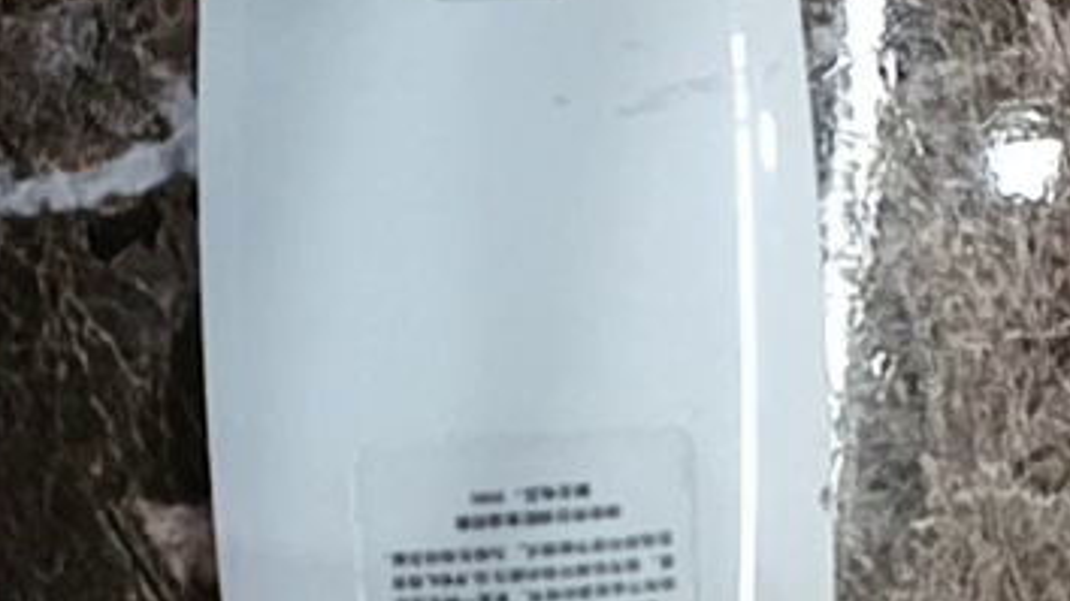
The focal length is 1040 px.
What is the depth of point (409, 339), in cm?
8.5
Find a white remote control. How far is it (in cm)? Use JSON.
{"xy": [491, 382], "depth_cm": 8.5}
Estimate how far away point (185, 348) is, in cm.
10.1
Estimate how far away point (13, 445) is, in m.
0.10
